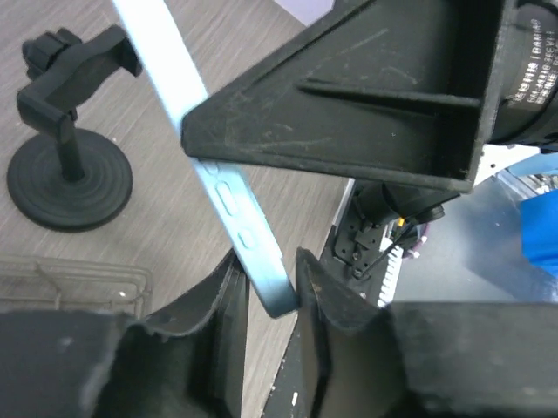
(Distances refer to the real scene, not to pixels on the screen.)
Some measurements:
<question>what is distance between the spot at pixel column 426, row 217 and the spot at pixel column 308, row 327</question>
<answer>That's roughly 35.4 cm.</answer>
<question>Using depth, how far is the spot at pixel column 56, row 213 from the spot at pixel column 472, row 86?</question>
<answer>About 35.6 cm apart.</answer>
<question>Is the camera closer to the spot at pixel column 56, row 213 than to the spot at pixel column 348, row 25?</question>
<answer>No.</answer>
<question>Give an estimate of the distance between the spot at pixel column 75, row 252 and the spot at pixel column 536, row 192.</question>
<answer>I'd say 87.4 cm.</answer>
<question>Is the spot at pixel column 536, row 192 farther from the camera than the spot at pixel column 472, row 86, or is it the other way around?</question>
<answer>It would be the spot at pixel column 536, row 192.</answer>
